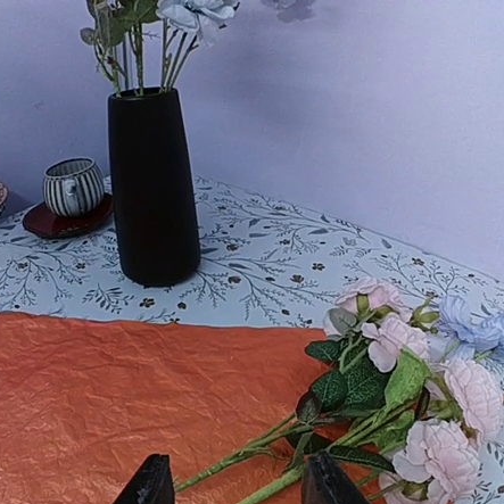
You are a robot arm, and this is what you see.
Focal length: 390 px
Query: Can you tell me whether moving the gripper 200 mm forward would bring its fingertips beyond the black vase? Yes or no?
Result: No
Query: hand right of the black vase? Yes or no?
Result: Yes
